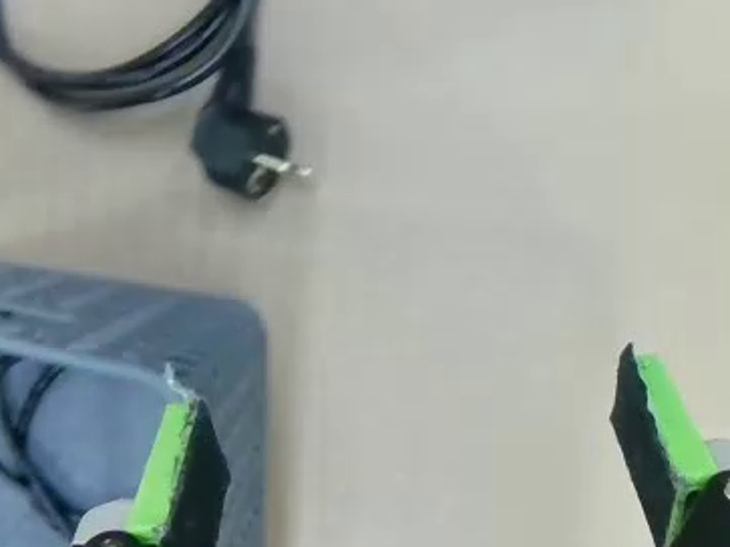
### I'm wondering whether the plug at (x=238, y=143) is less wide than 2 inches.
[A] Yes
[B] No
A

